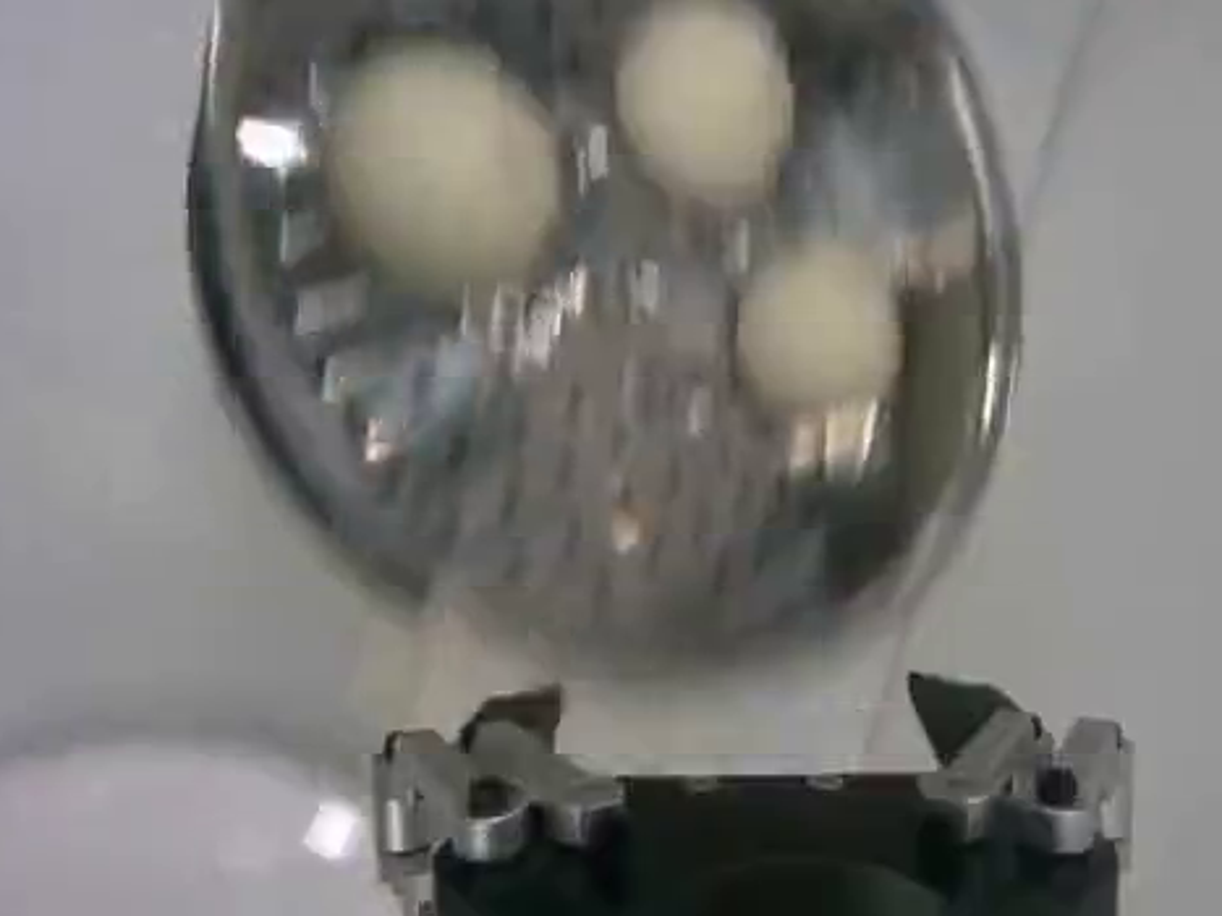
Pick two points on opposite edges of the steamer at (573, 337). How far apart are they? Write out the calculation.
Real span ≈ 29.0 cm
Edges: (210, 337), (1019, 337)
Span in pixels = 1019 - 210 = 809 px
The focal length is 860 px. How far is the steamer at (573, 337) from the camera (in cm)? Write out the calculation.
Depth = focal length × real span / span in pixels = 860 × 29.0 / 809 = 30.8 cm
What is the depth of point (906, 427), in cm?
35.9
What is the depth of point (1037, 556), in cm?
56.2
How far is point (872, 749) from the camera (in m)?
0.580
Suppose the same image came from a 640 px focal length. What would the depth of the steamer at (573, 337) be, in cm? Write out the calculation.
Depth = focal length × real span / span in pixels = 640 × 29.0 / 809 = 22.9 cm
